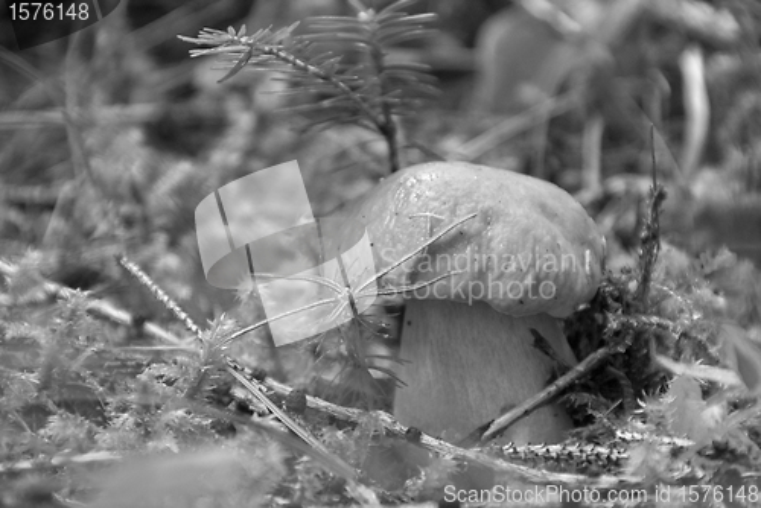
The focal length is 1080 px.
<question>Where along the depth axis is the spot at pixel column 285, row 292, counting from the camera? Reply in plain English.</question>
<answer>343 mm.</answer>
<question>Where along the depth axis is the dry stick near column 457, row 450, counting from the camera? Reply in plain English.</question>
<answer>286 mm.</answer>
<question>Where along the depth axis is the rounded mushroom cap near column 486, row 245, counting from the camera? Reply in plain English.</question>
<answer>295 mm.</answer>
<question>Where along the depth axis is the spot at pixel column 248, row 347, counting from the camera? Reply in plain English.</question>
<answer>340 mm.</answer>
